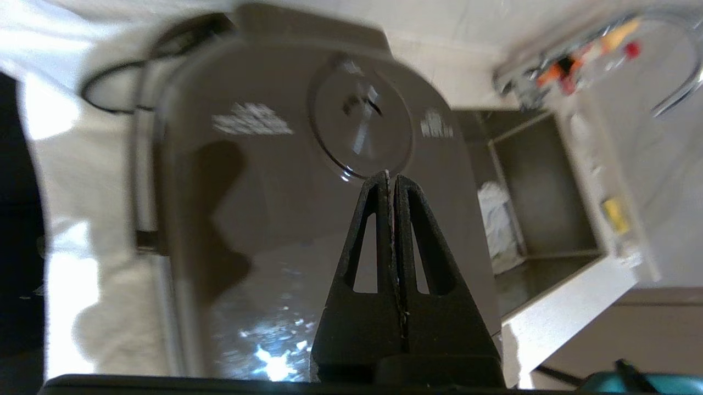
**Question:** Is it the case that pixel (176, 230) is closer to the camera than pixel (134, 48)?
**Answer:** Yes

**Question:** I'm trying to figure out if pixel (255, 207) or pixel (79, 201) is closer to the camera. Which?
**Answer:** pixel (255, 207)

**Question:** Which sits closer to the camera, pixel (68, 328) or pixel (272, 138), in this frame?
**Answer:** pixel (272, 138)

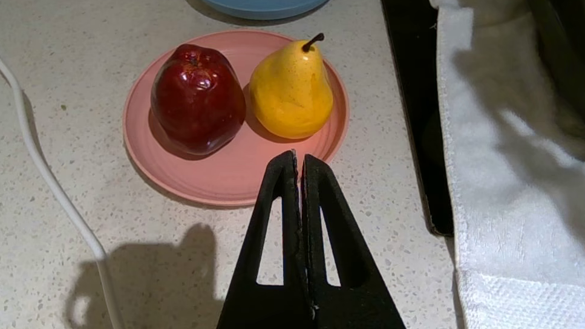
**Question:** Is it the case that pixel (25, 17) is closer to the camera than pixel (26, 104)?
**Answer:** No

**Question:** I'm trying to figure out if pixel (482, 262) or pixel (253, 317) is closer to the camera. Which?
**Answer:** pixel (253, 317)

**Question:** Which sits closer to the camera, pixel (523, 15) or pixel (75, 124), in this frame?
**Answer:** pixel (75, 124)

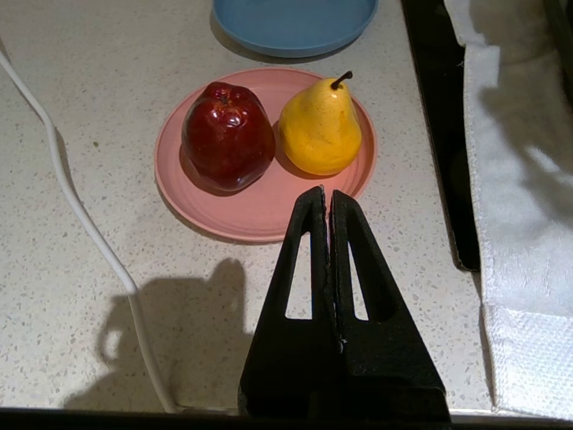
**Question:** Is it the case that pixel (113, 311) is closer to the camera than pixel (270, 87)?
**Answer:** Yes

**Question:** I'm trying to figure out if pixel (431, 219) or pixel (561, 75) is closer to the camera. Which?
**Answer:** pixel (431, 219)

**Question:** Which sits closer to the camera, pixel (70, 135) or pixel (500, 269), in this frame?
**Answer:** pixel (500, 269)

